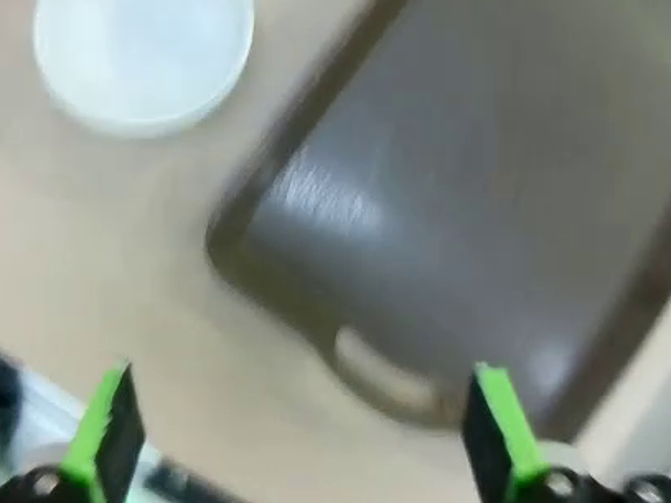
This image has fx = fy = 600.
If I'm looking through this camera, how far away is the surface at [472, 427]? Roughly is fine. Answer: 13 centimetres
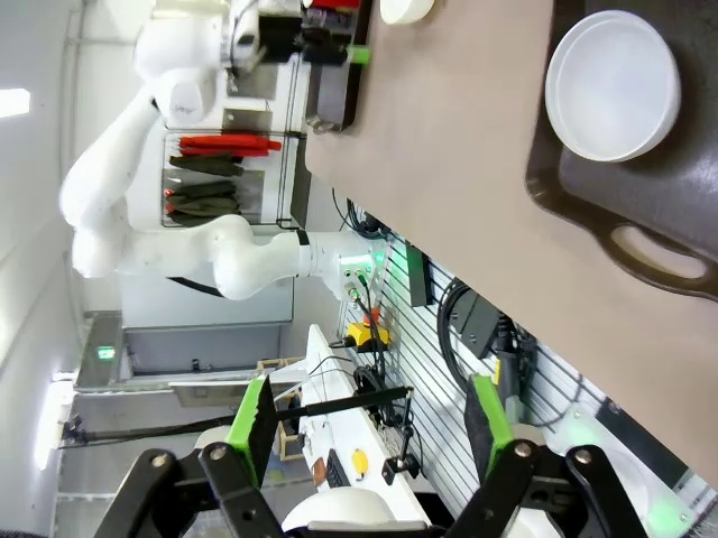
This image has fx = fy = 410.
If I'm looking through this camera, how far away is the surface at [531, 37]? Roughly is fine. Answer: 34 centimetres
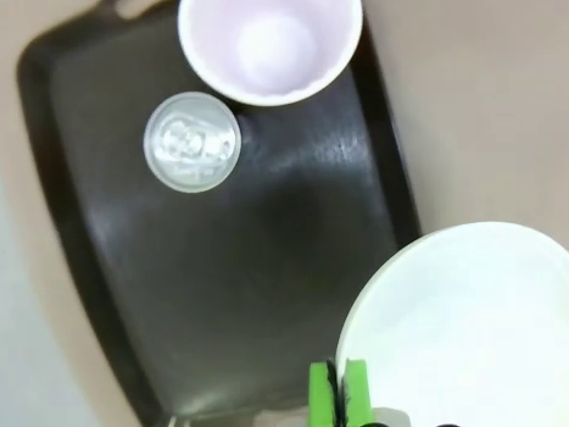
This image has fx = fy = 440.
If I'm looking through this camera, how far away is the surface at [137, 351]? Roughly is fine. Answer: 37 centimetres
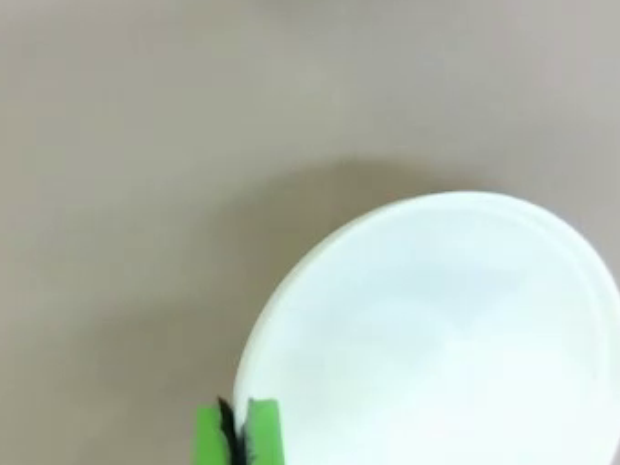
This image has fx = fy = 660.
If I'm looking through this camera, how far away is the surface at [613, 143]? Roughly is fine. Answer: 23 centimetres
